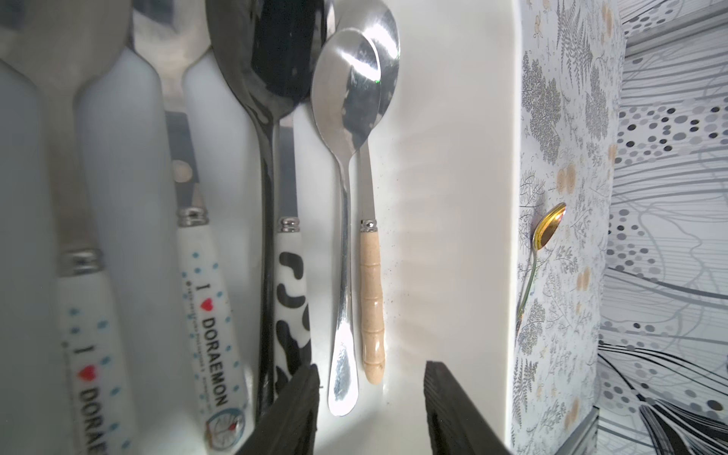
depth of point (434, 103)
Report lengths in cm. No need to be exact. 12
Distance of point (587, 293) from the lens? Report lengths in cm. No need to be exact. 44
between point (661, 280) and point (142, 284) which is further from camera point (661, 280)
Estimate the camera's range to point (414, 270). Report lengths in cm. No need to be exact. 14
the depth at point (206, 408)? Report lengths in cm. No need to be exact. 9
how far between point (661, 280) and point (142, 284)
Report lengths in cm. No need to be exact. 77
